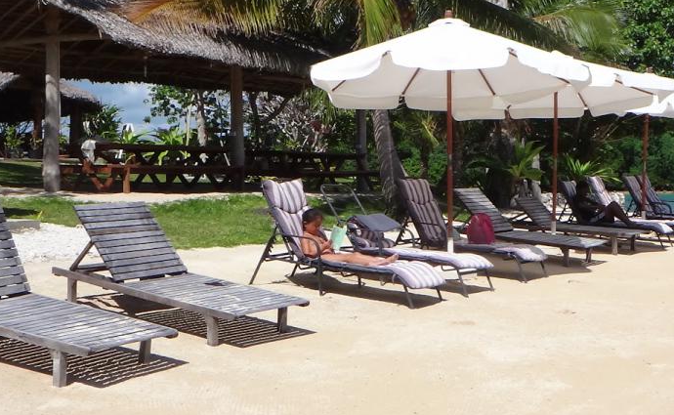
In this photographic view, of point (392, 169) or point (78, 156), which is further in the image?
point (78, 156)

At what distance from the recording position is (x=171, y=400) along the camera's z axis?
4.30 meters

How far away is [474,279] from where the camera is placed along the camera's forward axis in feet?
27.1

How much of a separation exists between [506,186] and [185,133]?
15.1 metres

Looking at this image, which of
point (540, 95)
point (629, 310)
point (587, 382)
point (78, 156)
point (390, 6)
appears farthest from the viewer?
point (78, 156)

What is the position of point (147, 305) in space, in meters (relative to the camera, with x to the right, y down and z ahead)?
(-1.36, 0.70, 6.53)

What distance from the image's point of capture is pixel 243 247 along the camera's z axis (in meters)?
10.3

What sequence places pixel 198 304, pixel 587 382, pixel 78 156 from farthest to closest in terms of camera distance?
pixel 78 156
pixel 198 304
pixel 587 382

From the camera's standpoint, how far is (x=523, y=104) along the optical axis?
11.2 metres

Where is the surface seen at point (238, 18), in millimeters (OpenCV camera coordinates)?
(-1573, -3055, 14342)

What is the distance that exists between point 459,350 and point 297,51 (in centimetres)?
1286

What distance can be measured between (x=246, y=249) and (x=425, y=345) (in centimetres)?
495

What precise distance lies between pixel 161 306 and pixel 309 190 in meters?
12.3

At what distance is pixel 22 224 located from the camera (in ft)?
36.0

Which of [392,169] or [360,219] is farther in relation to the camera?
[392,169]

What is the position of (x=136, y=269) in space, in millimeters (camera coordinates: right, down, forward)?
(-1342, 409, 6108)

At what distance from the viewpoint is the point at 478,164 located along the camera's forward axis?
1549 centimetres

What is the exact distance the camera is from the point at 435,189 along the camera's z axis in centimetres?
1811

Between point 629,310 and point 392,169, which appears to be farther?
point 392,169

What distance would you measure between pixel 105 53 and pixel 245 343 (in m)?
13.1

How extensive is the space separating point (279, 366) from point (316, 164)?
589 inches

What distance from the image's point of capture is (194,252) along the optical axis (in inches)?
384

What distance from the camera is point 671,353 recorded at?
16.9 feet
